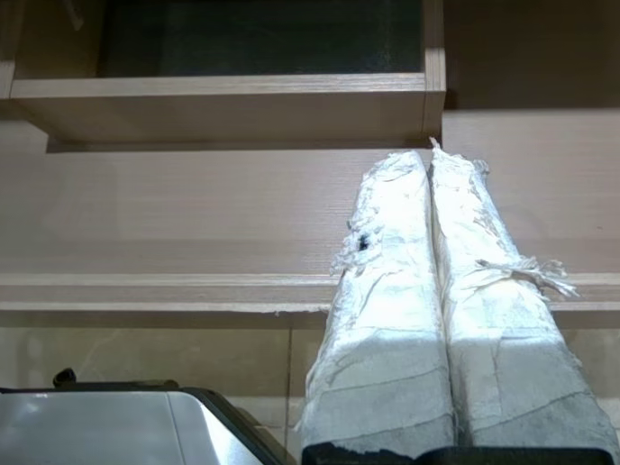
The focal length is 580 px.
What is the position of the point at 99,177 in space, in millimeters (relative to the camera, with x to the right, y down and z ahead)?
(-228, -61, 658)

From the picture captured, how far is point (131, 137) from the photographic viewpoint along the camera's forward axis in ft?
2.11

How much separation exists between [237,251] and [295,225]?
0.07m

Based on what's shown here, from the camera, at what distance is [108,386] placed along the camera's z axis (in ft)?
2.09

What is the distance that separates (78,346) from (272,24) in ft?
1.78

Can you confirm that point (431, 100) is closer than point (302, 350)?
Yes

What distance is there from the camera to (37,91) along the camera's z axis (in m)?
0.56

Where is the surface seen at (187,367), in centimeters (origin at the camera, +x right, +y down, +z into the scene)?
(-17.1, 19.2, 85.6)

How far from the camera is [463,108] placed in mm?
609

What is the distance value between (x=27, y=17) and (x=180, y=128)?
175 millimetres

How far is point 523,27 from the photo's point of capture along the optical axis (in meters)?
0.62

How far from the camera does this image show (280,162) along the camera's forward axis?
0.63 m

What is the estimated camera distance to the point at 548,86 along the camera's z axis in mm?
598

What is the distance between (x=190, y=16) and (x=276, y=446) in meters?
0.58

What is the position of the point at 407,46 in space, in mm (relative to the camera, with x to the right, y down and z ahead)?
(118, -222, 668)

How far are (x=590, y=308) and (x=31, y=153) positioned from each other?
601mm

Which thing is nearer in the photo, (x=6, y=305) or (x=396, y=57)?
(x=6, y=305)

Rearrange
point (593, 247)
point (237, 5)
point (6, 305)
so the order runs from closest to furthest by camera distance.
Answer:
point (6, 305), point (593, 247), point (237, 5)

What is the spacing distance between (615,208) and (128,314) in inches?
18.47

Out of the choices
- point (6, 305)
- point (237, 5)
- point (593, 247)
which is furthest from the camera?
point (237, 5)

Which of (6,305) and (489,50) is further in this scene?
(489,50)

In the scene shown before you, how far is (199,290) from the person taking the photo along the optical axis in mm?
402

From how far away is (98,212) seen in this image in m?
0.65
